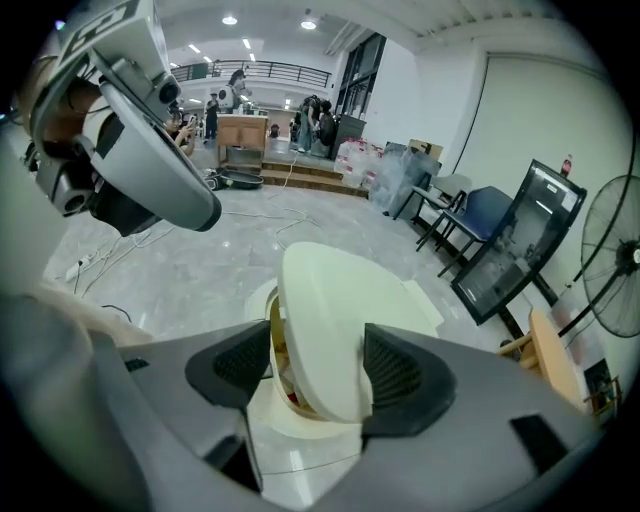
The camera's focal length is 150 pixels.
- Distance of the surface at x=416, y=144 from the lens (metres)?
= 1.552
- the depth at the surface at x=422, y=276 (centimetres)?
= 95.0
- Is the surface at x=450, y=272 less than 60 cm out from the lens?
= No
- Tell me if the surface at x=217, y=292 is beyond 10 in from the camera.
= Yes
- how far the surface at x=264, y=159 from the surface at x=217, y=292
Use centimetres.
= 196.4
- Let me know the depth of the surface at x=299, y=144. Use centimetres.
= 264.9
